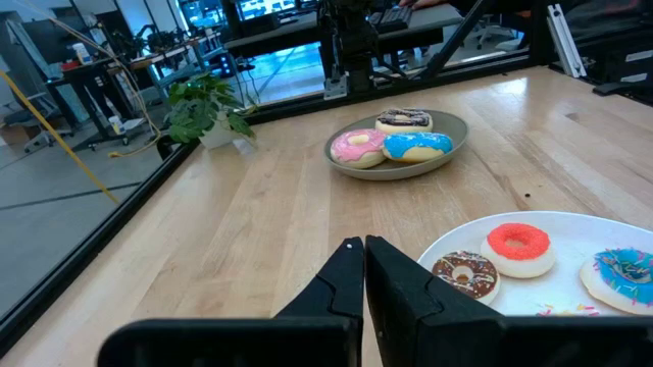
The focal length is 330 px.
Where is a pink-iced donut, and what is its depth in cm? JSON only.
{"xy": [357, 147], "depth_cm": 42.8}
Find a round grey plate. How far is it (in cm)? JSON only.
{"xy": [393, 169], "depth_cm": 38.2}
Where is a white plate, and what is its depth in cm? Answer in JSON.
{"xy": [584, 234], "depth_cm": 25.3}
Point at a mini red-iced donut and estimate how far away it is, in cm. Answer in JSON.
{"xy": [515, 246], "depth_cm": 24.8}
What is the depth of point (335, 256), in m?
0.089
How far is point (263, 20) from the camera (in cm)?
112.8
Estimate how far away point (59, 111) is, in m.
3.587
